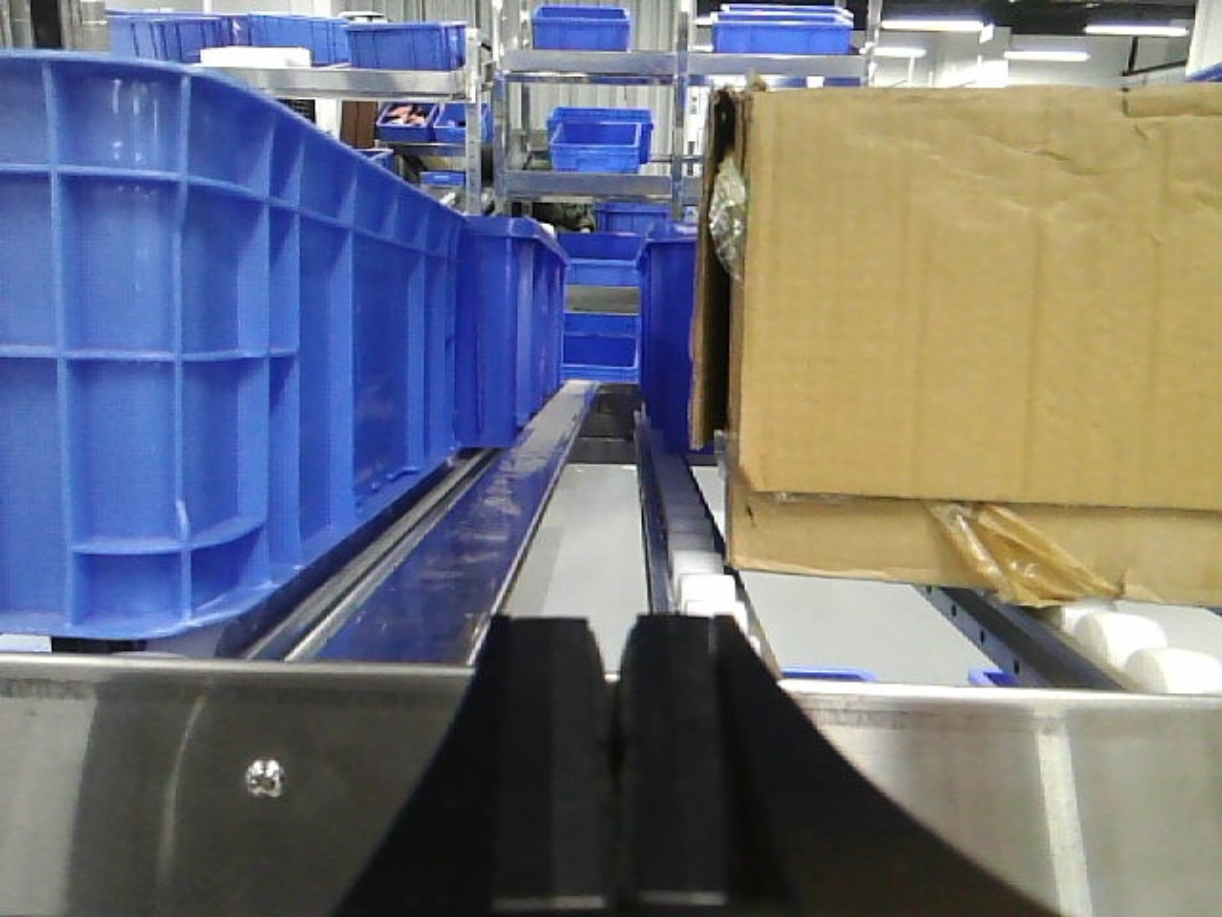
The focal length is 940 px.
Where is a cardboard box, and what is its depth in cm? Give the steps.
Pixel: (974, 285)
Edge pixels: (956, 90), (956, 585)
Size in pixels = 585 - 90 = 495 px
Physical size ≈ 18.9 cm
Depth = focal length × physical size / size in pixels = 940 × 18.9 / 495 = 35.9 cm
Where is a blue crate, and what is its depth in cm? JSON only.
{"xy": [210, 344], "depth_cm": 28.4}
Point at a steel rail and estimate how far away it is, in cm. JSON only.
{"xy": [230, 782], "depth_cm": 22.3}
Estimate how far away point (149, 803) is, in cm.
22.2
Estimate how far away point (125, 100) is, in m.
0.253
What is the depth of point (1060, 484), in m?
0.360
